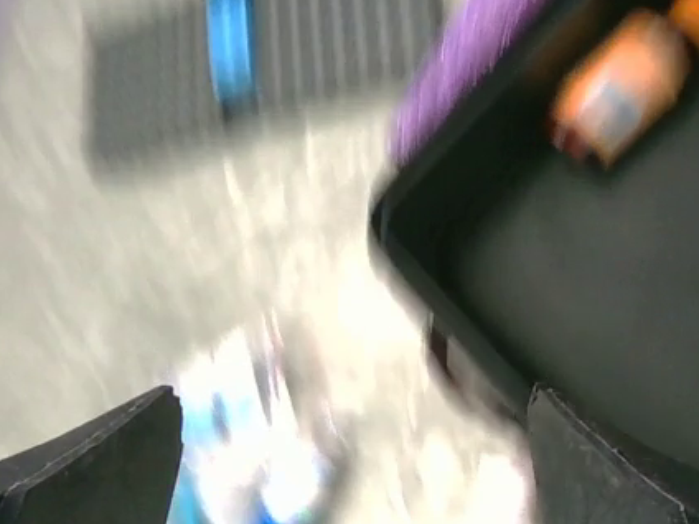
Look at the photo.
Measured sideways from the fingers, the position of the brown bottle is 5.0 inches to the right.
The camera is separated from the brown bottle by 12.4 inches.
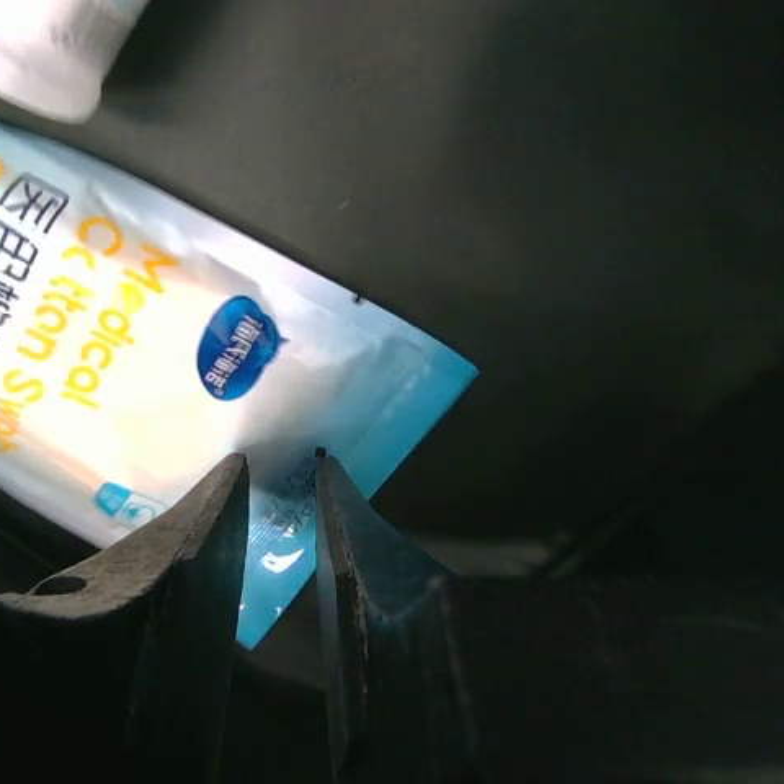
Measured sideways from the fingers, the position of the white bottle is 1.3 inches to the left.
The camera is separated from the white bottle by 3.7 inches.
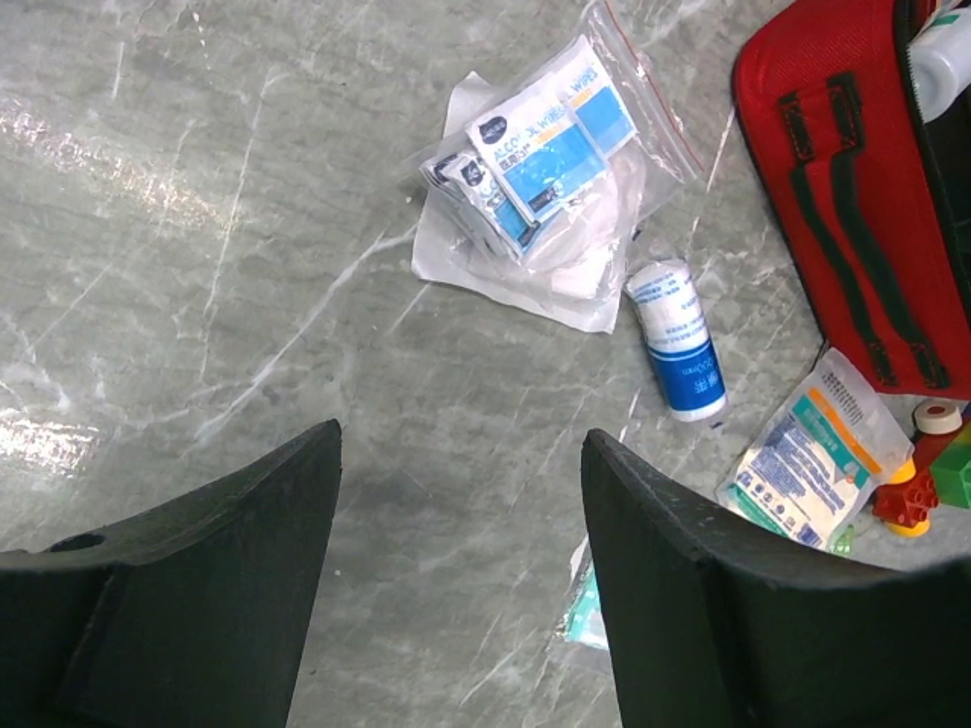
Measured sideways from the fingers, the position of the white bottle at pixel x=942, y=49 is 10.7 inches to the right.
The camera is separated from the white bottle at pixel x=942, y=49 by 13.7 inches.
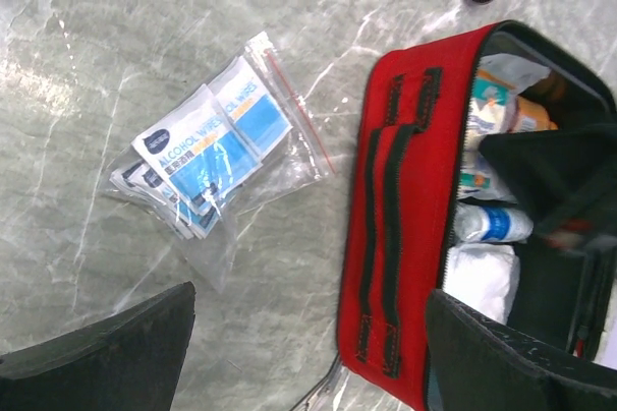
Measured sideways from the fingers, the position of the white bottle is 5.2 inches to the right.
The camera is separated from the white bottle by 13.0 inches.
